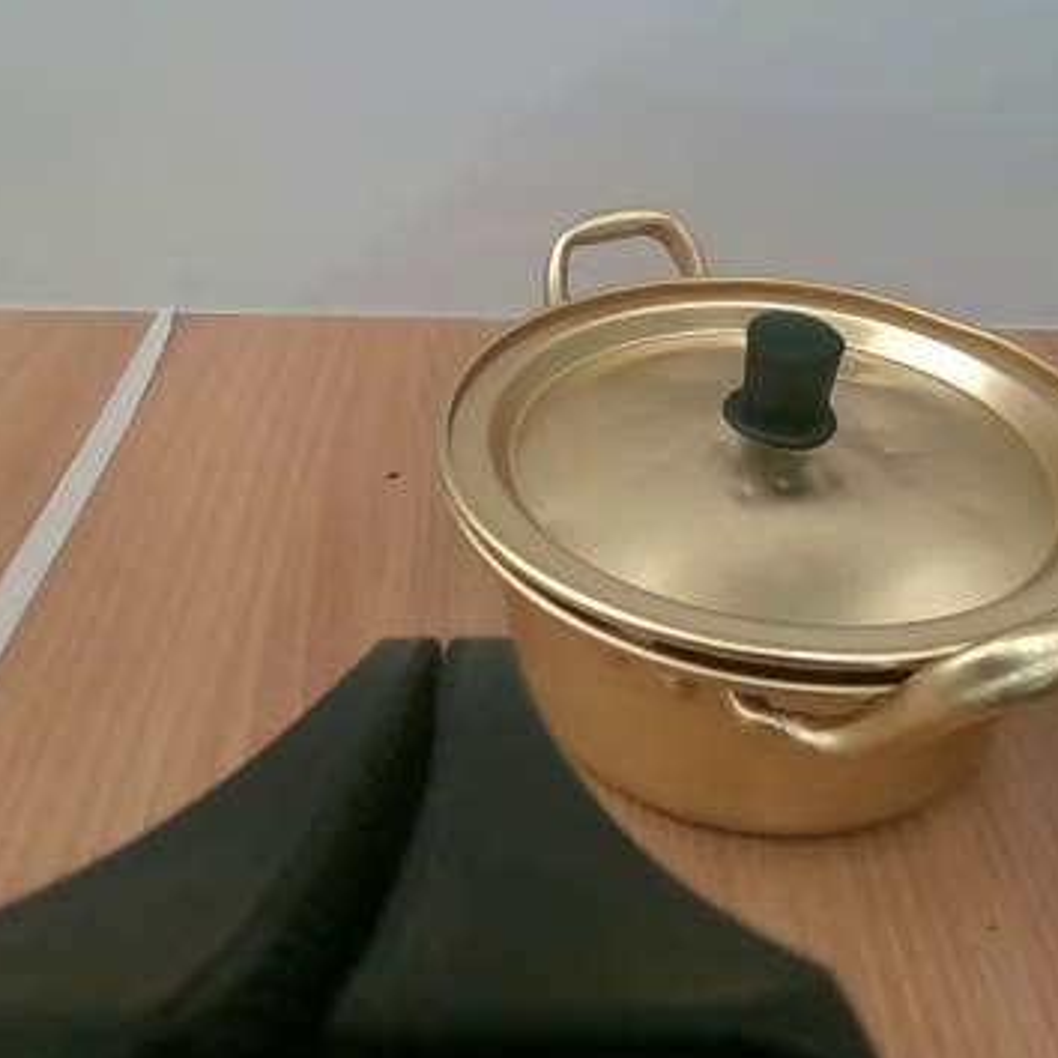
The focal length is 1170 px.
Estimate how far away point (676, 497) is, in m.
0.261
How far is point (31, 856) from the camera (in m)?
0.258
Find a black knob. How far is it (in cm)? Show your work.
Location: (787, 381)
Edges: (772, 443), (807, 316)
Apparent span = √((807 - 772)² + (443 - 316)²) = 132 px
Physical span ≈ 3.1 cm
Distance = focal length × physical span / apparent span = 1170 × 3.1 / 132 = 27.5 cm
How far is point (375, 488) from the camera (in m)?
0.385
